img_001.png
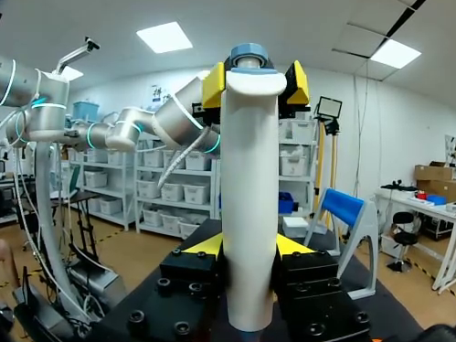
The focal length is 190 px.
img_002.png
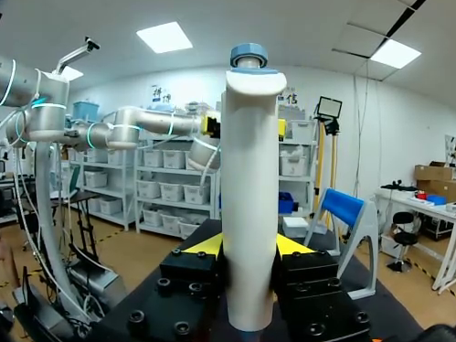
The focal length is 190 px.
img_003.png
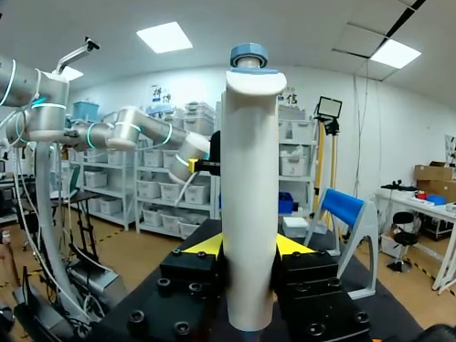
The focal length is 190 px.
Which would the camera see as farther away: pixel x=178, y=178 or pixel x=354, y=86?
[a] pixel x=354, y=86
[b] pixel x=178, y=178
[a] pixel x=354, y=86
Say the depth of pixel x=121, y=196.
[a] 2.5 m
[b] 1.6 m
[a] 2.5 m
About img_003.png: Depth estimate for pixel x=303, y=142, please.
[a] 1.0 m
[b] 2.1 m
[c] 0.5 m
[b] 2.1 m
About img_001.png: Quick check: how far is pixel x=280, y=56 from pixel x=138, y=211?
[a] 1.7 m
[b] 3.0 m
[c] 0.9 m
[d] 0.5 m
[b] 3.0 m
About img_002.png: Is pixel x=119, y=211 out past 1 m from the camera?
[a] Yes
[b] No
[a] Yes
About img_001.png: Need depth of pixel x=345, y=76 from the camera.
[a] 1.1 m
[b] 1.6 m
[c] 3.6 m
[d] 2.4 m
[d] 2.4 m
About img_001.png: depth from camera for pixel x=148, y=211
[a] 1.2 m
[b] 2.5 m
[b] 2.5 m
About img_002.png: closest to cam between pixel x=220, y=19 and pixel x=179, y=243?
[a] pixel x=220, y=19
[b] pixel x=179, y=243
[a] pixel x=220, y=19
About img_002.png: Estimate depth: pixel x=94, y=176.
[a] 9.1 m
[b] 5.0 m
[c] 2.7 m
[c] 2.7 m
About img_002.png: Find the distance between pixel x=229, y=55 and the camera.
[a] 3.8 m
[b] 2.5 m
[b] 2.5 m
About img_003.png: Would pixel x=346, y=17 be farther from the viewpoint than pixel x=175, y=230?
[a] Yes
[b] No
[b] No
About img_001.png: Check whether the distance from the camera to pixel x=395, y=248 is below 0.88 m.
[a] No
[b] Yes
[a] No
